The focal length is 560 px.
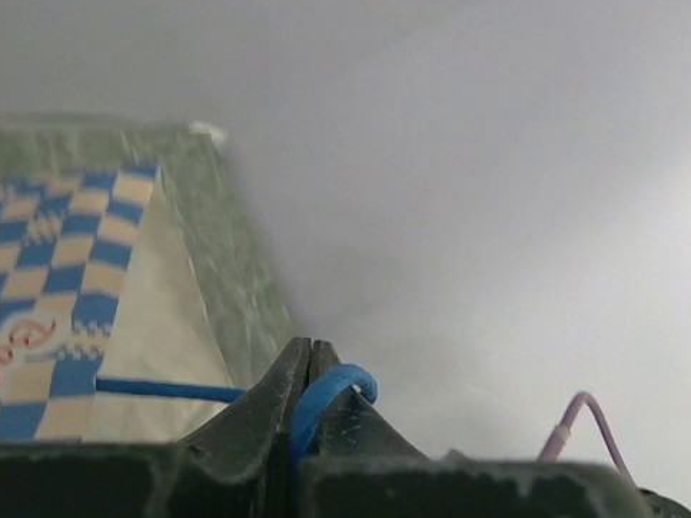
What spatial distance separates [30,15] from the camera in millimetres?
362

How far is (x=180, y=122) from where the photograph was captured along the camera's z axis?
71.5cm

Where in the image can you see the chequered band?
(25, 296)

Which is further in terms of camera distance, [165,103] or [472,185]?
[472,185]

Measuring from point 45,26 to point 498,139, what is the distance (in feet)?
1.614

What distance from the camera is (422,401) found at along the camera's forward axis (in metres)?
0.791

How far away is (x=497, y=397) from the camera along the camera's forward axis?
75.2 centimetres

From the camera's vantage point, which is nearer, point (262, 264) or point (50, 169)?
point (50, 169)

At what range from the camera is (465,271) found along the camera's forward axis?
0.730 meters

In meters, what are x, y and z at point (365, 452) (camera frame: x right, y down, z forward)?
(0.003, 0.027, 0.076)

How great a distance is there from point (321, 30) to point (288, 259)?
331mm

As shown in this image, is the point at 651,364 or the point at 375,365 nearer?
the point at 651,364

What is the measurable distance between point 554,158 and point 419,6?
231 mm

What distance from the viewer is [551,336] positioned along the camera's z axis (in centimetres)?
70.9

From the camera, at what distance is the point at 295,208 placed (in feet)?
2.617

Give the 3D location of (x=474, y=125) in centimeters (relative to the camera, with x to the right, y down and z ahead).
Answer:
(15.6, -16.2, 68.9)

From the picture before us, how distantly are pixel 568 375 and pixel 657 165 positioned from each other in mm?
274

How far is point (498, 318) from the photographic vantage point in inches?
28.66
